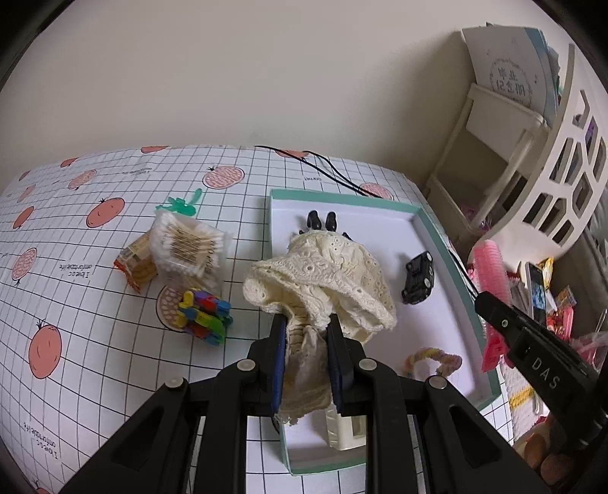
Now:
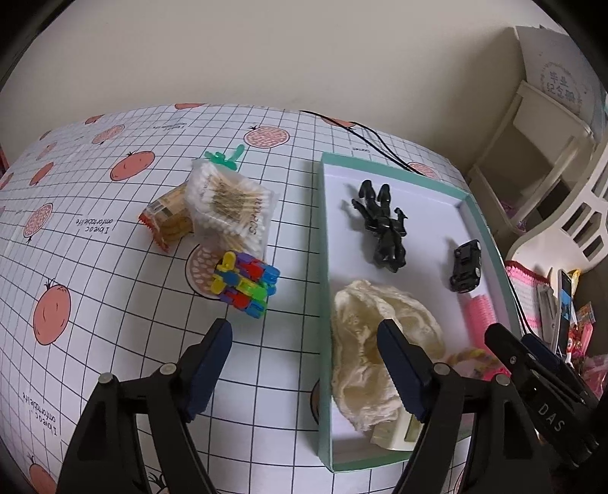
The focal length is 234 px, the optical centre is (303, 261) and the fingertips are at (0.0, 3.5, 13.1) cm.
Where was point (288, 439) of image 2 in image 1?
[255, 449]
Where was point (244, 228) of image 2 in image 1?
[200, 269]
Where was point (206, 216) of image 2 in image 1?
[167, 261]
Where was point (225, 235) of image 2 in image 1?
[185, 276]
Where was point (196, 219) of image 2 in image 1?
[159, 264]
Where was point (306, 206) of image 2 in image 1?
[258, 241]
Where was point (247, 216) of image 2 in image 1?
[203, 257]
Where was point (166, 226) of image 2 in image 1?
[136, 270]
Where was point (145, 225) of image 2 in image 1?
[120, 269]
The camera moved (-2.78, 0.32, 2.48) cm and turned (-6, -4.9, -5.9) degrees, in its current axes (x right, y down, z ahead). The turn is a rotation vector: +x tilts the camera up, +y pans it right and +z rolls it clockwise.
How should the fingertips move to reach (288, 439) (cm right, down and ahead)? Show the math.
Match in image 1: (255, 449)
Lens distortion: too large to triangulate
Depth ≈ 12.5 cm
Right of the camera ≈ -1.0 cm
Down from the camera ≈ 12.0 cm
From the fingertips = (right, down, depth) - fingertips = (-1.0, 12.0, 12.5) - (0.0, 3.5, 13.1) = (-1.0, 8.5, -0.6) cm
Would the fingertips close on that exact spot? no
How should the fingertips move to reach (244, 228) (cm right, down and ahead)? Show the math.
Match in image 1: (200, 269)
Lens distortion: too large to triangulate
Depth ≈ 17.3 cm
Right of the camera = (x - centre x) · depth / focal length = (244 - 303) · 17.3 / 234 = -4.4 cm
Down from the camera = (y - centre y) · depth / focal length = (228 - 261) · 17.3 / 234 = -2.4 cm
From the fingertips = (right, down, depth) - fingertips = (-4.4, -2.4, 17.3) - (0.0, 3.5, 13.1) = (-4.4, -5.9, 4.2) cm
Would the fingertips close on that exact spot? no
